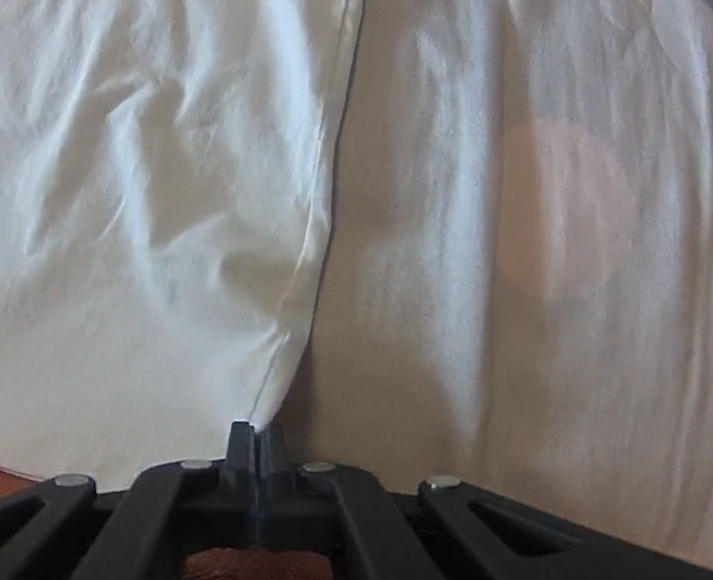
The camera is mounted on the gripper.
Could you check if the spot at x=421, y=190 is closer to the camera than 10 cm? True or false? False
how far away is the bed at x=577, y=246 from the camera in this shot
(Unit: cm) 20.1 cm or so.
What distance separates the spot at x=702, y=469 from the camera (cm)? Its depth is about 19.1 cm.
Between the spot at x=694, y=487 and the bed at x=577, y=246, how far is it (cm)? About 10.8 cm apart.
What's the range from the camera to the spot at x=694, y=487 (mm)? About 190 mm from the camera.
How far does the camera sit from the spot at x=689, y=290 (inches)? Its depth is about 7.9 in.
